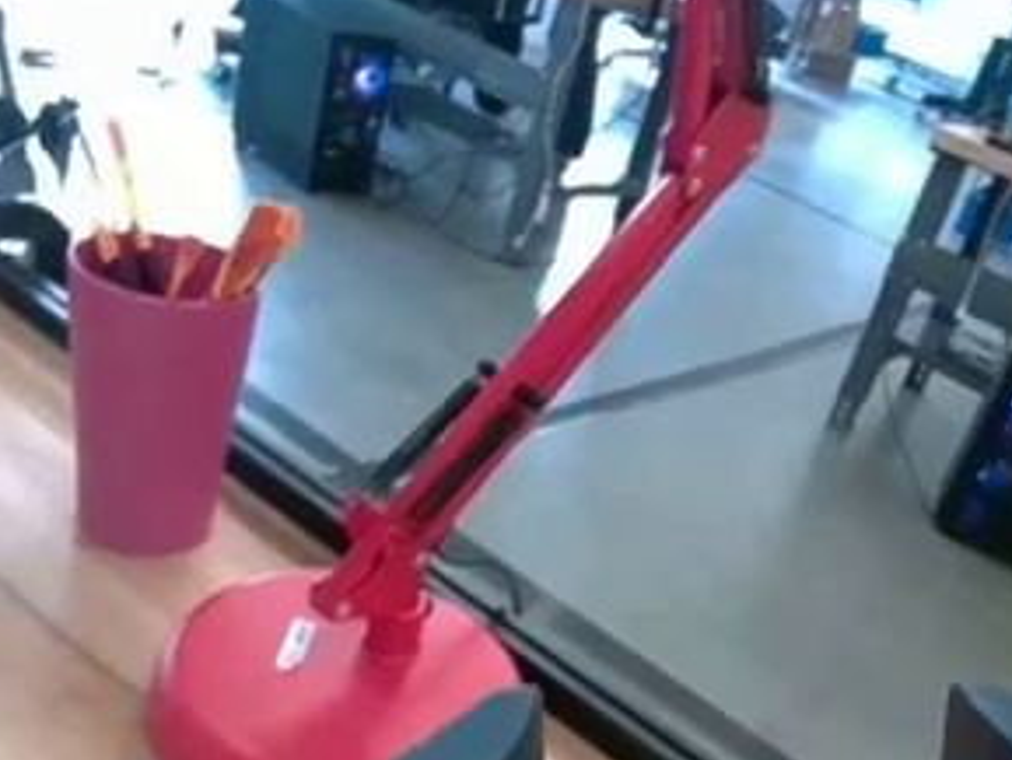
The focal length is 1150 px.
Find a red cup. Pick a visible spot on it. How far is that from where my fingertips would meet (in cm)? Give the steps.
Where the fingertips would meet: at (773, 739), depth ≈ 10.9 cm
Red cup: at (159, 348), depth ≈ 46.7 cm
Ahead = object depth − fingertip depth = 46.7 − 10.9 = 35.8 cm
Right of the fingertips ≈ -21.7 cm
Down from the fingertips ≈ -9.9 cm
Straight-line distance = √(ahead² + right² + down²) = √(35.8² + (-21.7)² + (-9.9)²) = 43.0 cm
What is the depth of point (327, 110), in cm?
335.3
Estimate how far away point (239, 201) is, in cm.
323.4
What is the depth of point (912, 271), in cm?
291.1
